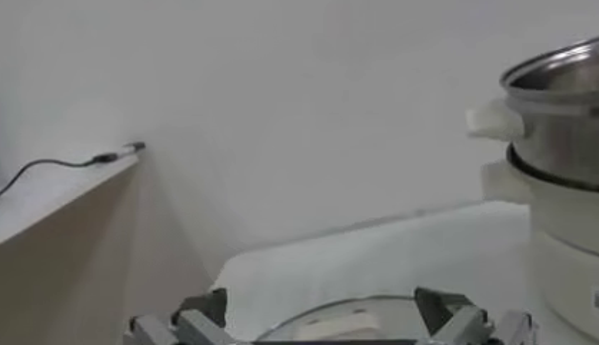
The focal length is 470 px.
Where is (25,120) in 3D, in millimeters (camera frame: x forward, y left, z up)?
(797, 469, 87)

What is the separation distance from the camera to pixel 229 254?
2.685 ft

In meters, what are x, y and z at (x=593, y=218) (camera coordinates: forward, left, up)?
(0.342, -0.214, -0.033)

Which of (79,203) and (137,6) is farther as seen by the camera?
(79,203)

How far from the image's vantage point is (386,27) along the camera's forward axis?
68.5 cm

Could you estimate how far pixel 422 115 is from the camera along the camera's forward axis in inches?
28.07

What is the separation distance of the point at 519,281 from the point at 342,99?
357 millimetres

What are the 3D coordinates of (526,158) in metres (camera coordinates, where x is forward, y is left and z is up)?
(0.405, -0.194, 0.012)

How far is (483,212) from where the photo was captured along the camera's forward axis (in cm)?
70.3

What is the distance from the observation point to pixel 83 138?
2.598ft

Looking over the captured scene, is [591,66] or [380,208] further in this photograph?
[380,208]

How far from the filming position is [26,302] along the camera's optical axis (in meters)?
0.903

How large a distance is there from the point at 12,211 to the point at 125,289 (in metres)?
0.364

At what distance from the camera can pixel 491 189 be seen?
1.437ft

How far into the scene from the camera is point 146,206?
0.813m

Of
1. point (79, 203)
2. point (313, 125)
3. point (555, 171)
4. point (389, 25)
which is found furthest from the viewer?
point (79, 203)

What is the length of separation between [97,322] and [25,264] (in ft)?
0.578

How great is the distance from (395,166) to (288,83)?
210 millimetres

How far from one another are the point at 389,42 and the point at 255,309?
419 millimetres

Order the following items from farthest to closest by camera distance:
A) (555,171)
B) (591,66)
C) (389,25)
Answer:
(389,25)
(591,66)
(555,171)

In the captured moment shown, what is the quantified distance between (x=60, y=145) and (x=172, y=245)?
0.838ft

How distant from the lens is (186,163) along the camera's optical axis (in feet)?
2.565
